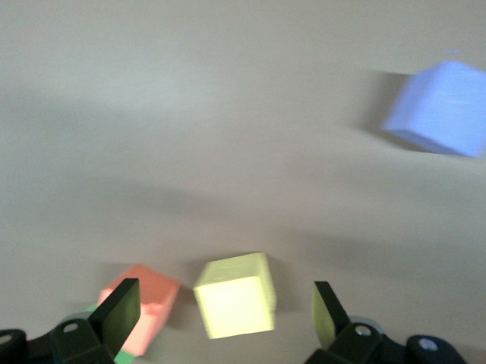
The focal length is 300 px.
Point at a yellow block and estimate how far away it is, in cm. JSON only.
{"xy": [236, 296], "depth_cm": 28.6}
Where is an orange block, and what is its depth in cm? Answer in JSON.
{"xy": [147, 307], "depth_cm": 30.0}
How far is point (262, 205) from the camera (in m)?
0.327
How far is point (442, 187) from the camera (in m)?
0.302
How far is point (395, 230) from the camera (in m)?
0.315
